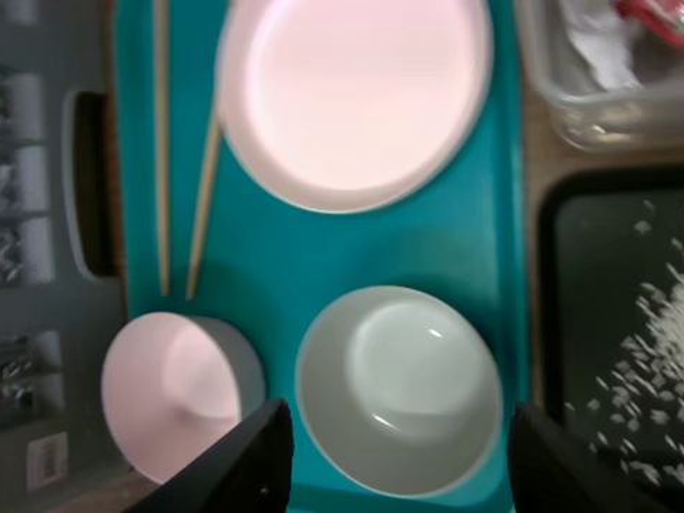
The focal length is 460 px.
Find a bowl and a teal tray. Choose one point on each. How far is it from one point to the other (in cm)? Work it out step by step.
Bowl: pixel (181, 375), depth ≈ 35.6 cm
Teal tray: pixel (438, 244), depth ≈ 29.6 cm
Offset across the image ≈ 21.7 cm
Depth offset = 35.6 − 29.6 = 6.0 cm
Total distance = √(offset across the image² + depth offset²) = √(21.7² + 6.0²) = 22.5 cm
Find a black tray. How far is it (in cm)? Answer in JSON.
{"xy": [599, 257], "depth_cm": 26.5}
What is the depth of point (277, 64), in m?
0.322
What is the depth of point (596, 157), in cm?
26.4
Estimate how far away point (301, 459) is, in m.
0.336
